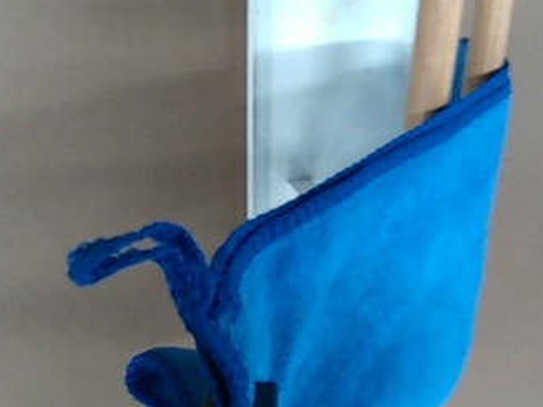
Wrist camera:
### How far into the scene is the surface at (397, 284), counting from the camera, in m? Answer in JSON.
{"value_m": 0.229}

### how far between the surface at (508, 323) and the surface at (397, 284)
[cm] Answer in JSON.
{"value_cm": 26.8}

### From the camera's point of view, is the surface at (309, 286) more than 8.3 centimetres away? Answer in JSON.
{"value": true}

